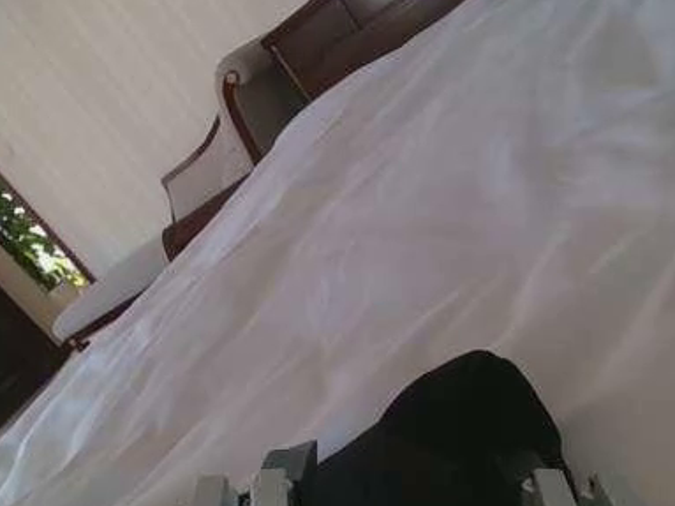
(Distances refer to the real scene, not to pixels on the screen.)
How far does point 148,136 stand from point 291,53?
1264mm

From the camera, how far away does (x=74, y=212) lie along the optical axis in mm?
4343

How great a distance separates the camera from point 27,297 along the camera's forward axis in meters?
5.068

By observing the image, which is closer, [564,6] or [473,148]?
[473,148]

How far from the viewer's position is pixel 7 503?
0.451 metres

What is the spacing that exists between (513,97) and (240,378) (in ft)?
0.926

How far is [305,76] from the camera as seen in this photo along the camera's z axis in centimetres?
309.6

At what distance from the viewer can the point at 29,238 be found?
514.9 centimetres

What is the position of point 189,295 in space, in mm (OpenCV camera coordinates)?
(-128, 38, 604)

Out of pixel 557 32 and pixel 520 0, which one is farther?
pixel 520 0

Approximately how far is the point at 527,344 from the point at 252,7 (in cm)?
351.7

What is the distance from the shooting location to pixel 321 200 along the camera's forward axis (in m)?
0.628

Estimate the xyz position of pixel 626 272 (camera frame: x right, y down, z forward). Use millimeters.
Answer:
(107, 7, 252)

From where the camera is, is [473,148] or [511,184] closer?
[511,184]

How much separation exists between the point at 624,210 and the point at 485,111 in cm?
24.7

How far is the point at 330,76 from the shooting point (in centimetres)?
306.4

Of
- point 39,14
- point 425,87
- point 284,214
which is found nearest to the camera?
point 284,214

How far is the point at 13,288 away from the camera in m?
5.007

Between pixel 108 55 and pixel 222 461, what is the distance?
3870mm

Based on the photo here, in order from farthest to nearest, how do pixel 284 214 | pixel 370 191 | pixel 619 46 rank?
pixel 284 214
pixel 370 191
pixel 619 46

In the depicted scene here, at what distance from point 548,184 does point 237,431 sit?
20.3 centimetres

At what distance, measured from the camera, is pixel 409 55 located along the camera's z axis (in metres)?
1.108

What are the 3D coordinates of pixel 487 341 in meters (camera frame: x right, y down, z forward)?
(0.060, 0.035, 0.272)
